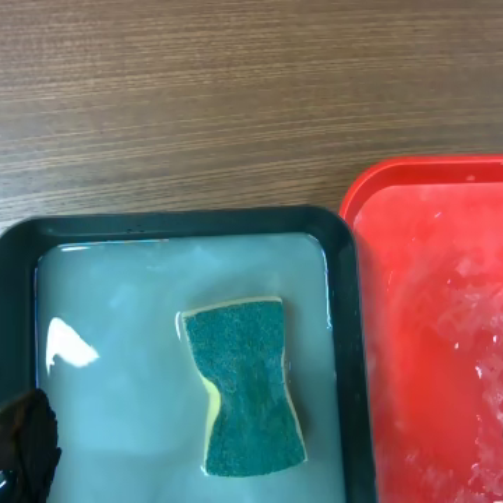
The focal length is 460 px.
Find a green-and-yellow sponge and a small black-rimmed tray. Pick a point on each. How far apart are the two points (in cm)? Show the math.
Green-and-yellow sponge: at (241, 384), depth ≈ 24.1 cm
Small black-rimmed tray: at (11, 322), depth ≈ 22.7 cm
Gap in the image plane ≈ 12.0 cm
Depth gap = 24.1 - 22.7 = 1.4 cm
Straight-line distance = √(gap in the image plane² + depth gap²) = √(12.0² + 1.4²) = 12.1 cm
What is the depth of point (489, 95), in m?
0.312
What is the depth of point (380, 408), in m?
0.275
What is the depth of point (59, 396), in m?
0.253
